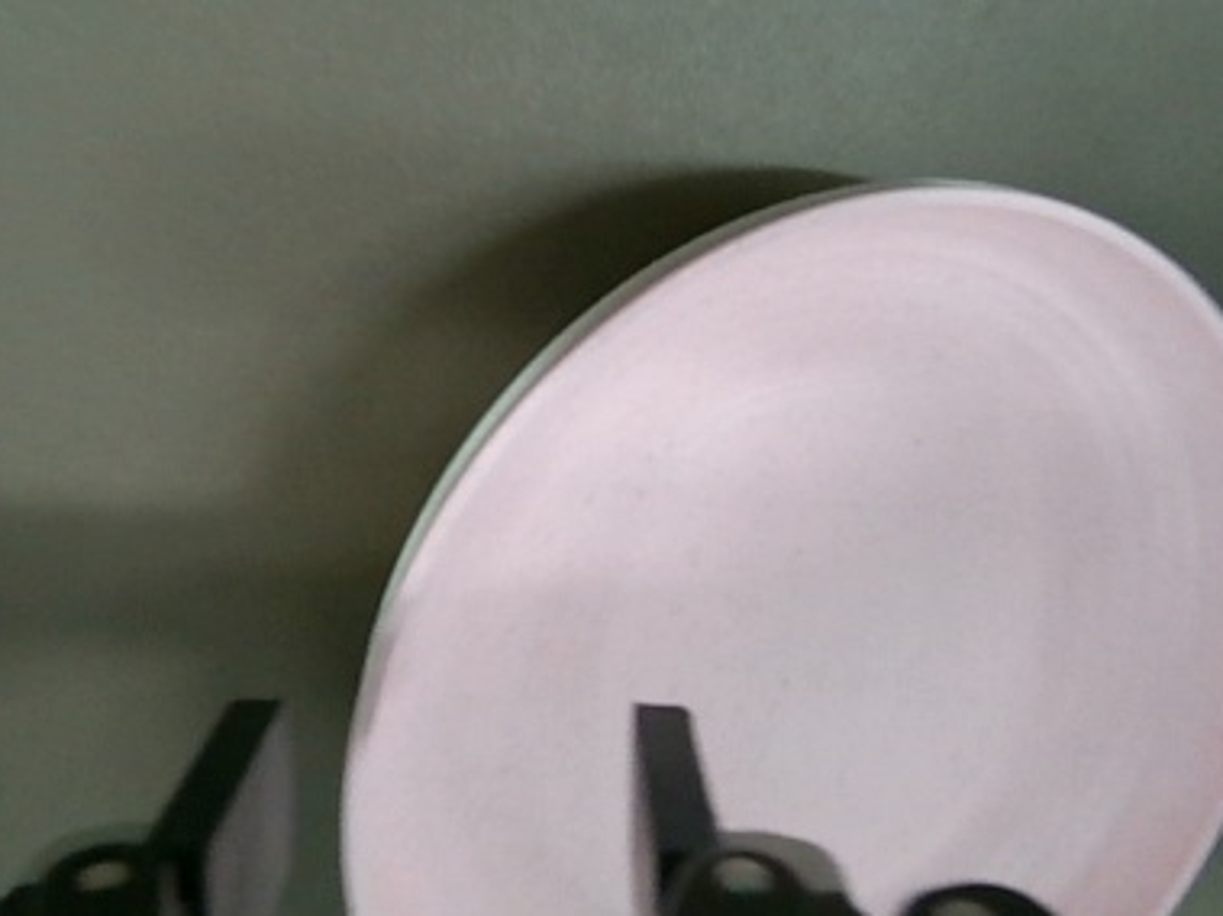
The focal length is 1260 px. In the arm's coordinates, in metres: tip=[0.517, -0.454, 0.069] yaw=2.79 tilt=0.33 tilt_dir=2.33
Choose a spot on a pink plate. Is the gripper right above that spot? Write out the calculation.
Pink plate: at (898, 482)
Spot straight below the gripper: (401, 696)
Error right in the image ~ 0.100 m
Error up in the image ~ 0.018 m
Image right, in the arm's axes = (cos(yaw), sin(yaw)) = (cos(2.79), sin(2.79)) = (-0.939, 0.344)
Image up, in the arm's axes = (-sin(yaw), cos(yaw)) = (-0.344, -0.939)
Move = error right * image right + error up * image up = 0.100 * (-0.939, 0.344) + 0.018 * (-0.344, -0.939) = (-0.100, 0.017) m
Goal = tip + move = (0.517, -0.454) + (-0.100, 0.017) = (0.417, -0.437) m
Length of the move = sqrt((-0.100)**2 + 0.017**2) = 0.101 m
Lined up (within 0.02 m)? 0.101 >= 0.02, so no
